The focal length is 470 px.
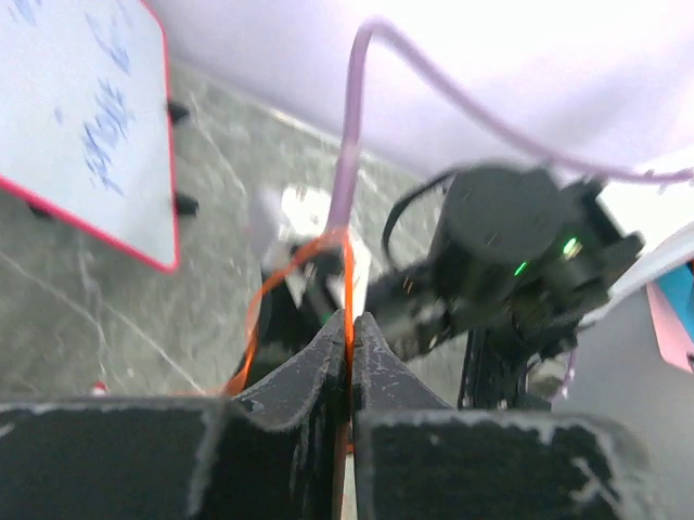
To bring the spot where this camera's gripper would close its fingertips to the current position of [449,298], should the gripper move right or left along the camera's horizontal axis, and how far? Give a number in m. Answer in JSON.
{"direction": "right", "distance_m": 0.058}

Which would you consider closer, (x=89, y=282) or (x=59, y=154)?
(x=59, y=154)

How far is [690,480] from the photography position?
1.984 ft

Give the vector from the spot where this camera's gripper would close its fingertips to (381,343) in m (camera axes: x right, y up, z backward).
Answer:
(0.006, -0.002, 0.038)

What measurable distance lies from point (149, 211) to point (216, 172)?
0.15 metres

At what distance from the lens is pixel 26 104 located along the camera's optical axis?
392 millimetres

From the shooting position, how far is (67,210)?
393 millimetres

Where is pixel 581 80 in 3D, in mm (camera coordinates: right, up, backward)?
(318, 243, -614)

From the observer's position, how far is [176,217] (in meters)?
0.55

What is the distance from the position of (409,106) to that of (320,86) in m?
0.14

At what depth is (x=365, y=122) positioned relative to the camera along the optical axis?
30.01 inches

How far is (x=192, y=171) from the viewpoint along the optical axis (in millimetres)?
623

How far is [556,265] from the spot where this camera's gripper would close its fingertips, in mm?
190

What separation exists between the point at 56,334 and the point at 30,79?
0.763 feet

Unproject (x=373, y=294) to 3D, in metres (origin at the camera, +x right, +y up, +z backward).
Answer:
(0.016, -0.020, -0.280)

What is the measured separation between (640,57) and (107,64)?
63.8 cm

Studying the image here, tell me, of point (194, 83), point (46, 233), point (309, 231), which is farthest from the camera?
point (194, 83)

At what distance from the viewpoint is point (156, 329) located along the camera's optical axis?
1.635ft

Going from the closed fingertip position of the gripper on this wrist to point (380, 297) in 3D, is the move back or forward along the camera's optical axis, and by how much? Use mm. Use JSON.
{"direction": "forward", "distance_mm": 128}

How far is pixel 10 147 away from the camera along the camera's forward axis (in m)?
0.36

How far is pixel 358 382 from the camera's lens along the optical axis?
8.7cm

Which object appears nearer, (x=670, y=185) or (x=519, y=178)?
(x=519, y=178)

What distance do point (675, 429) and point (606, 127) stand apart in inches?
17.66

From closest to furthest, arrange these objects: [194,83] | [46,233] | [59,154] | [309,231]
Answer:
[309,231]
[59,154]
[46,233]
[194,83]

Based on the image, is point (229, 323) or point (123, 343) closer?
point (123, 343)

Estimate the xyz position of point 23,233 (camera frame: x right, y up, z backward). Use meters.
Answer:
(-0.341, 0.028, -0.510)

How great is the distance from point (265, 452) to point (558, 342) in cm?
52.2
